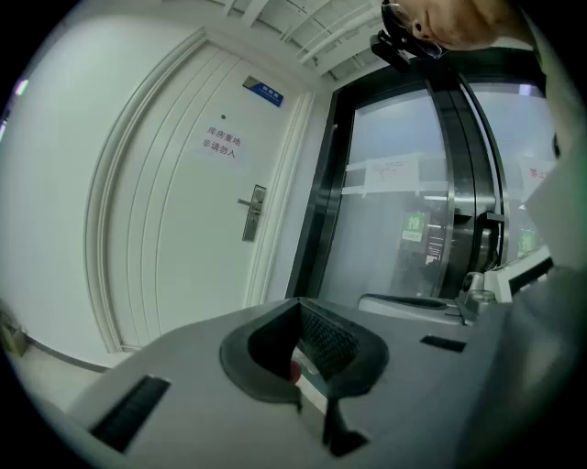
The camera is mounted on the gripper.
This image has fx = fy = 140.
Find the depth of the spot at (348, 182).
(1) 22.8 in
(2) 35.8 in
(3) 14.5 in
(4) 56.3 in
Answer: (2)
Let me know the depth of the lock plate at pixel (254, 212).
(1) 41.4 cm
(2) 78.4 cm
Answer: (2)
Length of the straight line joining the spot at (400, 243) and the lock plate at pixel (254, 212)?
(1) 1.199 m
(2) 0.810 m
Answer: (2)
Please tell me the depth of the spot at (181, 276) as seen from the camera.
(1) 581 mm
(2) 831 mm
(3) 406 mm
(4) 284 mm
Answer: (1)
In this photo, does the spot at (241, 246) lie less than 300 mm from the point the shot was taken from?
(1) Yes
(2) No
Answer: (2)
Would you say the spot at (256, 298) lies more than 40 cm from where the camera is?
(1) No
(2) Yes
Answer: (2)
